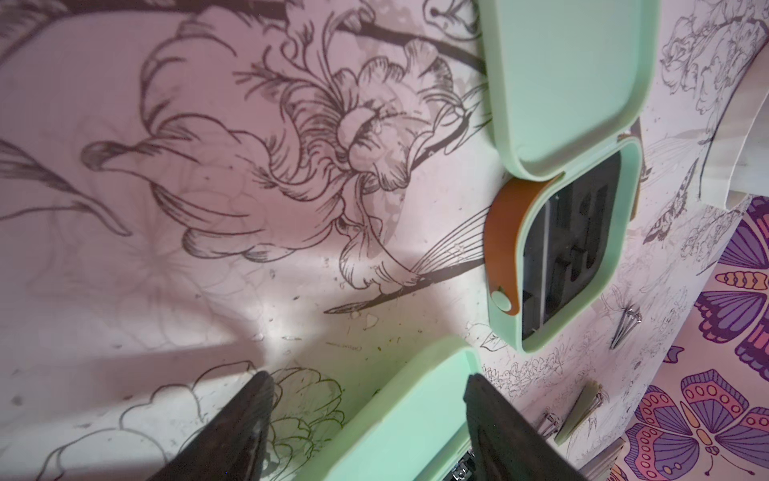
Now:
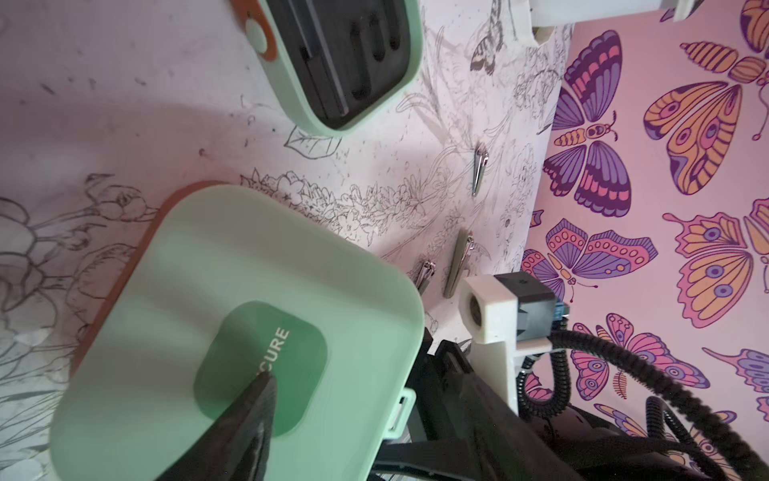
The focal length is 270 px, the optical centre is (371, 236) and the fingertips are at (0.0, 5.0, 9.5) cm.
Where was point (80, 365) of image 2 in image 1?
out of view
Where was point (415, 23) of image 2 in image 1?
[615, 244]
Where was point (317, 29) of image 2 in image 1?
[543, 275]
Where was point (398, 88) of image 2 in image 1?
[586, 299]
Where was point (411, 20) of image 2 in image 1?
[610, 243]
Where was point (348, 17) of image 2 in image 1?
[556, 250]
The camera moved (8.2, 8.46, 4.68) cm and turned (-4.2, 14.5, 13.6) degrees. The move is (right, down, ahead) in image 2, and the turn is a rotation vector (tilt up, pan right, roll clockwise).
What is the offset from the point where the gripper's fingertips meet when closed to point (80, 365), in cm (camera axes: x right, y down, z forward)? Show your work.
In image 1: out of view, so can't triangulate
Estimated depth ≈ 9.7 cm
Right of the camera ≈ -10.6 cm
Down from the camera ≈ 4.4 cm
Offset = (right, down, depth) − fingertips = (-10.6, 4.4, 9.7) − (0.0, 5.0, 9.5) = (-10.6, -0.6, 0.2) cm
Between the fingers? no
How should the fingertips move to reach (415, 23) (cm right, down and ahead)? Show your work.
In image 1: (615, 244)
Lens distortion: small, but non-square pixels can throw off triangulation
Estimated depth ≈ 16.8 cm
Right of the camera ≈ 2.8 cm
Down from the camera ≈ -12.4 cm
Offset = (right, down, depth) − fingertips = (2.8, -12.4, 16.8) − (0.0, 5.0, 9.5) = (2.8, -17.4, 7.3) cm
Between the fingers? no
